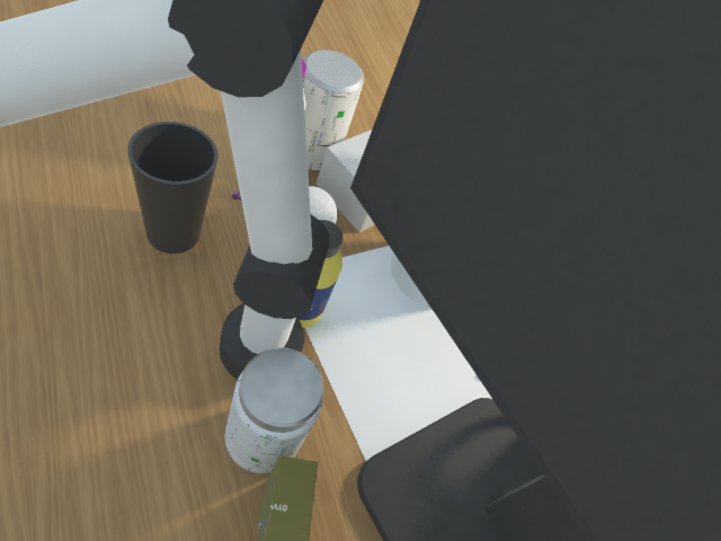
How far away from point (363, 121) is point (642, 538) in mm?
561

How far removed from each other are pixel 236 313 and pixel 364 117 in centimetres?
36.1

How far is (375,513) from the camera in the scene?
1.511ft

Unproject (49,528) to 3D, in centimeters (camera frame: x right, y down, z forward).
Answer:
(-22.1, 18.3, 40.5)

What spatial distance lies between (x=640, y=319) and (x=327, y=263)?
9.94 inches

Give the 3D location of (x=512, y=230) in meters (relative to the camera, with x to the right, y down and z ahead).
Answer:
(0.093, -0.024, 0.349)

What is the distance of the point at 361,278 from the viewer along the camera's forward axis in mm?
599

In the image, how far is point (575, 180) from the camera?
30.0 centimetres

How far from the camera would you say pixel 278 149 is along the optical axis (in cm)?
30.2

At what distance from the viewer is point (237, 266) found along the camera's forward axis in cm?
56.8

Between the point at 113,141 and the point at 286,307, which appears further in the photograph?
the point at 113,141

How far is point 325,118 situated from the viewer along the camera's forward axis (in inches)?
23.61

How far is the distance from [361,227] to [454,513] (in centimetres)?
30.2

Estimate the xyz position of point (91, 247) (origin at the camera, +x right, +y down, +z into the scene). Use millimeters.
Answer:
(-253, -22, 537)

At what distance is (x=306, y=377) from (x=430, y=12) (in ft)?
0.82

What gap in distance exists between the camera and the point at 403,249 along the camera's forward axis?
0.46m

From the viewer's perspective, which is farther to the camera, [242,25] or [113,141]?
[113,141]

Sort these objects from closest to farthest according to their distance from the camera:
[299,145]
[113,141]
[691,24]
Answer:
[691,24] → [299,145] → [113,141]

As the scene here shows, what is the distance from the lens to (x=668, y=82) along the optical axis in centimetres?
24.6

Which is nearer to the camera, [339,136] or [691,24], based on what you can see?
[691,24]

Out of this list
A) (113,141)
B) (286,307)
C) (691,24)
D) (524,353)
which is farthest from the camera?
(113,141)

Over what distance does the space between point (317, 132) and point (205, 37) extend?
376 millimetres

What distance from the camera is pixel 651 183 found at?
0.871ft
